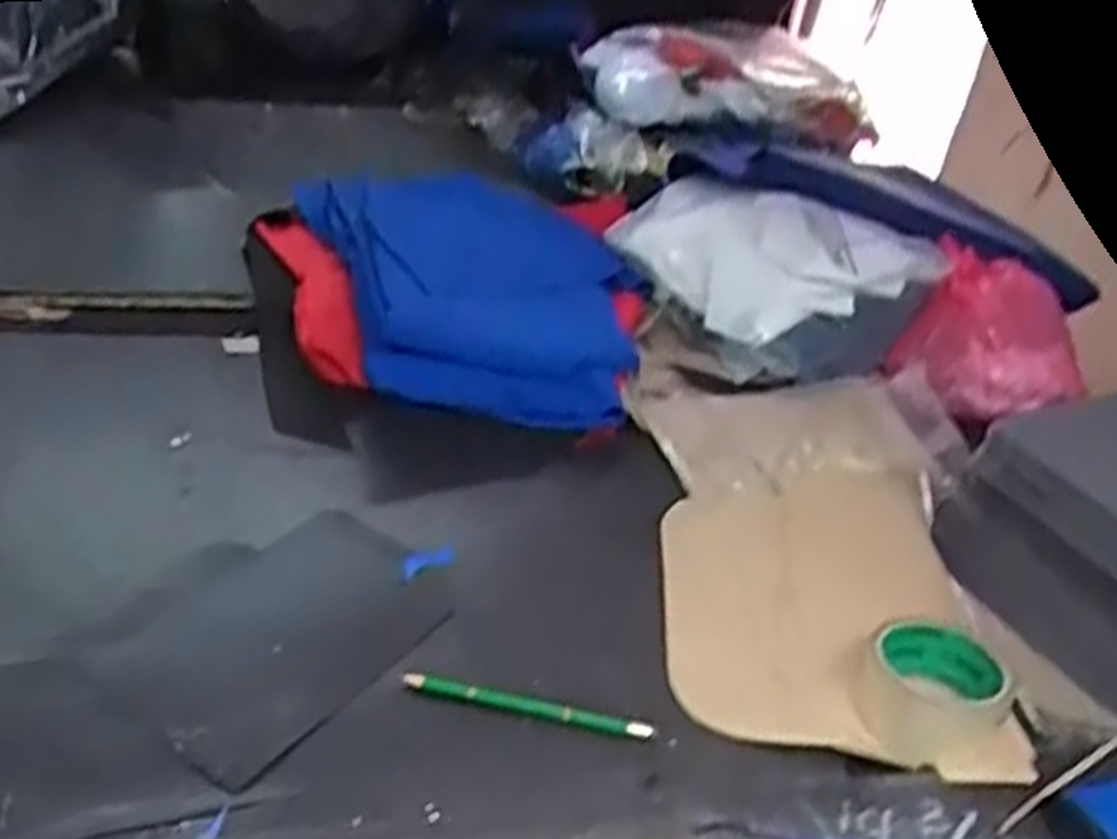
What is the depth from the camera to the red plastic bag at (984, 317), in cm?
118.8
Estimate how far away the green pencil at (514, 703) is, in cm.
74.3
